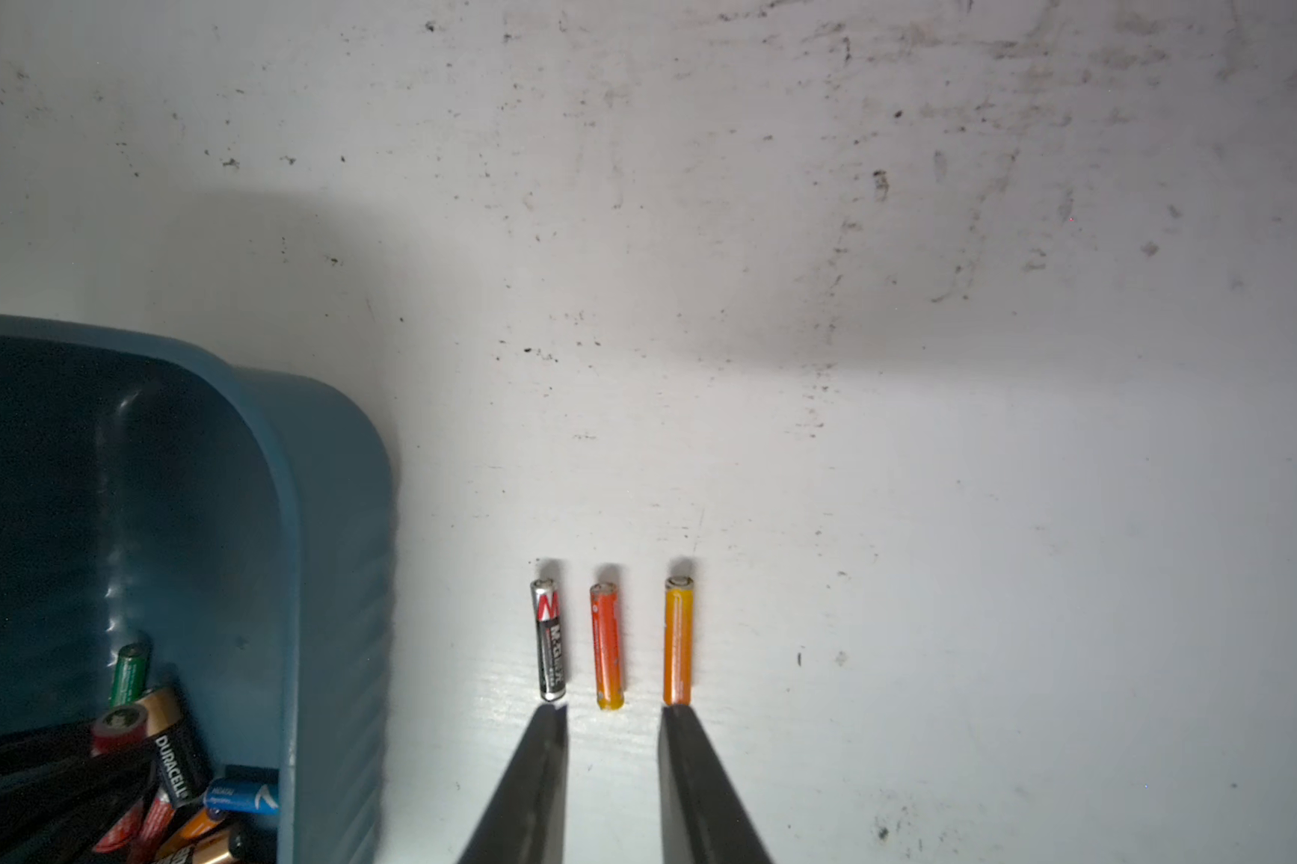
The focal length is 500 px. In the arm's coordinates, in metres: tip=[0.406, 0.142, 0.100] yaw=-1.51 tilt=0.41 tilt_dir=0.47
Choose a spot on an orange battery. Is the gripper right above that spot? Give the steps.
Orange battery: at (601, 596)
Where the gripper would land: (644, 569)
Offset right in the picture ~ -0.015 m
Offset up in the picture ~ -0.007 m
Picture right, in the arm's axes = (cos(yaw), sin(yaw)) = (cos(-1.51), sin(-1.51)) = (0.061, -0.998)
Picture up, in the arm's axes = (-sin(yaw), cos(yaw)) = (0.998, 0.061)
Move = offset right * picture right + offset up * picture up = -0.015 * (0.061, -0.998) + (-0.007) * (0.998, 0.061) = (-0.008, 0.015) m
New position = tip + move = (0.406, 0.142) + (-0.008, 0.015) = (0.398, 0.157) m
Distance to move = sqrt((-0.008)**2 + 0.015**2) = 0.017 m
Lined up (within 0.02 m)? 0.017 < 0.02, so yes
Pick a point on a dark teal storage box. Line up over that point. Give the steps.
Dark teal storage box: at (117, 483)
Where the gripper would land: (644, 569)
Offset right in the picture ~ -0.233 m
Offset up in the picture ~ 0.023 m
Picture right, in the arm's axes = (cos(yaw), sin(yaw)) = (cos(-1.51), sin(-1.51)) = (0.061, -0.998)
Picture up, in the arm's axes = (-sin(yaw), cos(yaw)) = (0.998, 0.061)
Move = offset right * picture right + offset up * picture up = -0.233 * (0.061, -0.998) + 0.023 * (0.998, 0.061) = (0.009, 0.234) m
New position = tip + move = (0.406, 0.142) + (0.009, 0.234) = (0.415, 0.376) m
Distance to move = sqrt(0.009**2 + 0.234**2) = 0.234 m
Lined up to begin with (within 0.02 m)? 0.234 >= 0.02, so no
